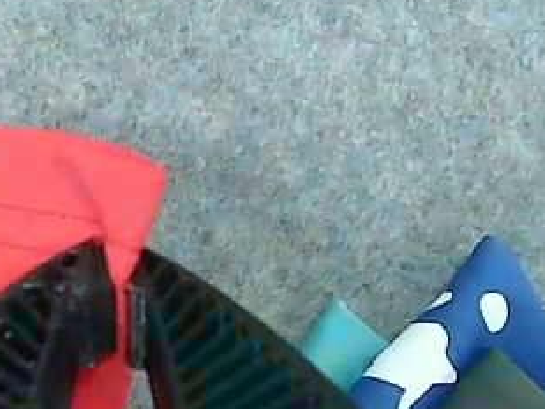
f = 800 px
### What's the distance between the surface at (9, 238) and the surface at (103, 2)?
~7.7 cm

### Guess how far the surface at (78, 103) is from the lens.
~20.4 cm

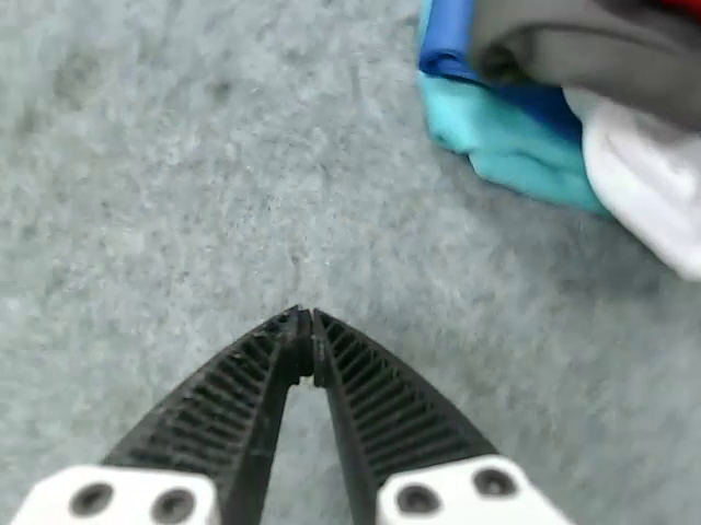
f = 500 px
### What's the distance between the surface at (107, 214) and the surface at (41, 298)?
~3.2 cm

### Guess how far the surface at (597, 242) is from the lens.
~17.5 cm

